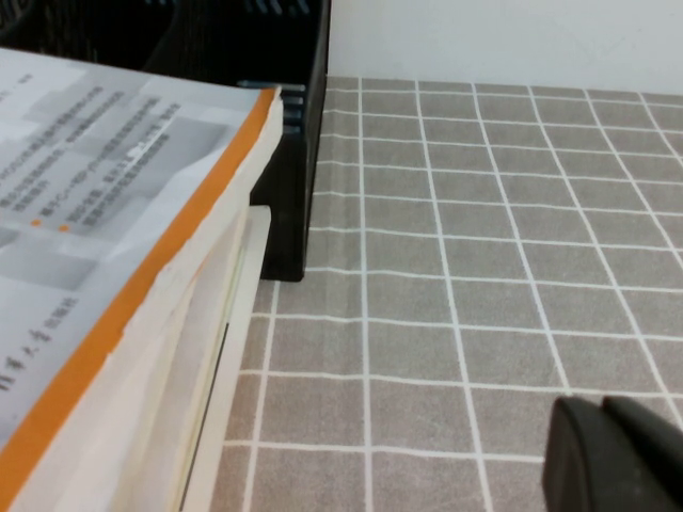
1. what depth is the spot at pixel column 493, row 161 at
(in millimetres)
458
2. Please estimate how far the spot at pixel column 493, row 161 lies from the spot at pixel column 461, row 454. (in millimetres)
243
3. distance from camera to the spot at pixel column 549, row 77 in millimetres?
541
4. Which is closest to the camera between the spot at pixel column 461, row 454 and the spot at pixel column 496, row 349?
spot at pixel column 461, row 454
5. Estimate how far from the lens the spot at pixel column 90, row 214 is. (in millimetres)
187
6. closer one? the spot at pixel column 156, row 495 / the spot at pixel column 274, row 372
spot at pixel column 156, row 495
